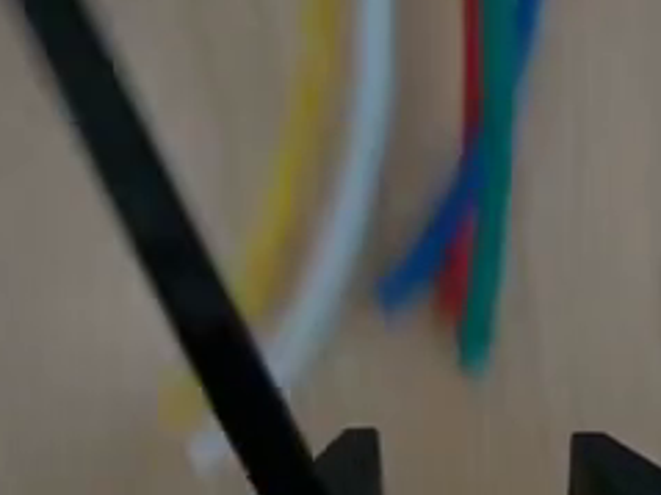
Seen from the camera, the surface at x=648, y=164 lies at a depth of 15.5 centimeters.
Seen from the camera, the surface at x=206, y=15 lies at a depth of 16.2 centimeters.
Seen from the camera, the surface at x=537, y=300 lies at a depth of 15.2 centimeters.
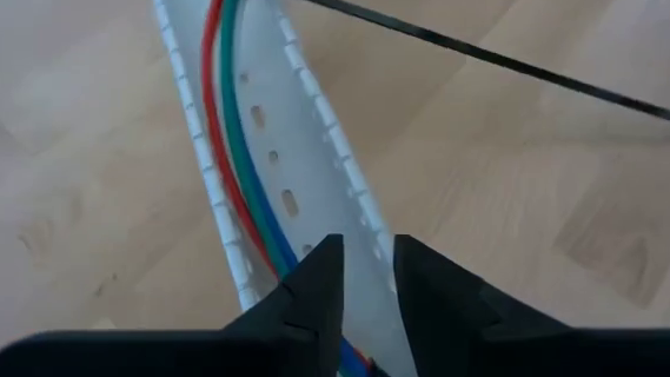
Seen from the camera, the surface at x=662, y=103 lies at a depth of 19.6 centimeters.
Seen from the camera, the surface at x=525, y=179 lies at a depth of 18.1 centimeters.
Seen from the camera, the surface at x=170, y=154 lies at a depth of 18.9 centimeters.
